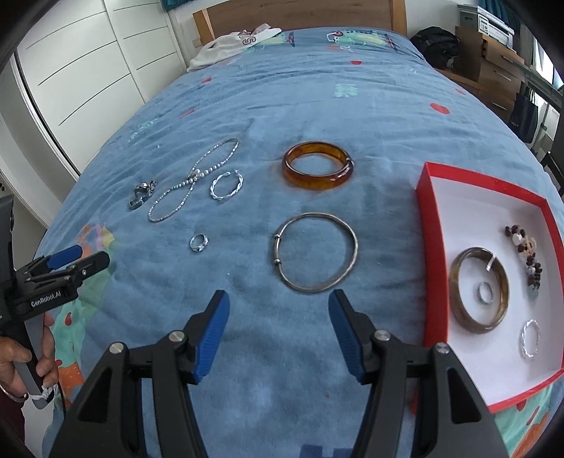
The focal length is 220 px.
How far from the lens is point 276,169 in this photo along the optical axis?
0.749 feet

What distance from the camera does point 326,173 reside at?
210 mm

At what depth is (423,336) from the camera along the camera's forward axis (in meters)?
0.115

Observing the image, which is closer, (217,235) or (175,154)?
(217,235)

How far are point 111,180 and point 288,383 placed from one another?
44.7 cm

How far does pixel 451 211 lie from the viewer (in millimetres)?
162

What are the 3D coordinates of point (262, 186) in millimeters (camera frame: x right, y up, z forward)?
(-17, 53, 219)

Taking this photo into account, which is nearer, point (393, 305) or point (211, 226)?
point (393, 305)

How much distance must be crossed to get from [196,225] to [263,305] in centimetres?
11.3

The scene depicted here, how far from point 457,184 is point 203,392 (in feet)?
0.948

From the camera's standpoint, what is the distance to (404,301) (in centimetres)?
13.0

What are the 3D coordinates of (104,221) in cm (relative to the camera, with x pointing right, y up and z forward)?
(-27.8, 2.4, 26.2)

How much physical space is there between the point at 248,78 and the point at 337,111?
36.6cm

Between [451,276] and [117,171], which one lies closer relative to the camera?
[451,276]

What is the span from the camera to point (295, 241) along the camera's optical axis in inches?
7.03

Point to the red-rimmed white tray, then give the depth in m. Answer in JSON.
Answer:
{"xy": [428, 197], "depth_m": 0.146}

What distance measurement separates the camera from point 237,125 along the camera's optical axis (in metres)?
0.305

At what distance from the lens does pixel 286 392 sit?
0.118 meters

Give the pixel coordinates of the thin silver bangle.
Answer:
(316, 257)
